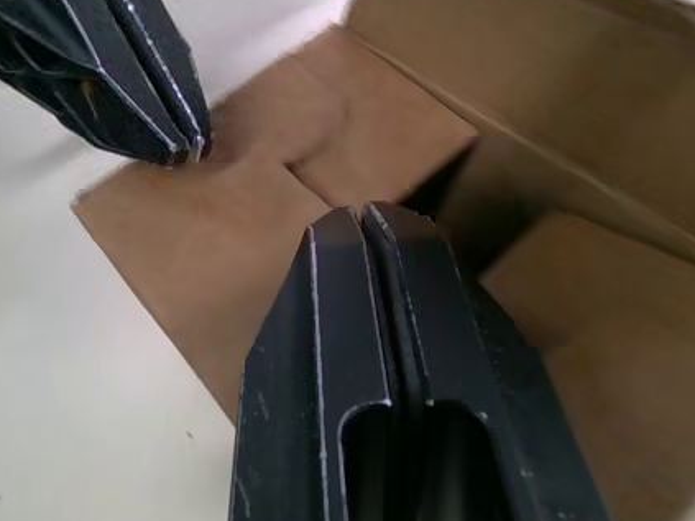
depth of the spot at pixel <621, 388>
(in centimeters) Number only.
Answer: 8.8
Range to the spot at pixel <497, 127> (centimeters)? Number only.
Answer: 11.8
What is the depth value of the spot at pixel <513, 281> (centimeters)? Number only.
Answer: 10.5
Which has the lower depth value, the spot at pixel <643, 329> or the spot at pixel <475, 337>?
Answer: spot at pixel <475, 337>
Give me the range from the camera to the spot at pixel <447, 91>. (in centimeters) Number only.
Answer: 12.6
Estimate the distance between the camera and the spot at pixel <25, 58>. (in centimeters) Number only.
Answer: 11.3
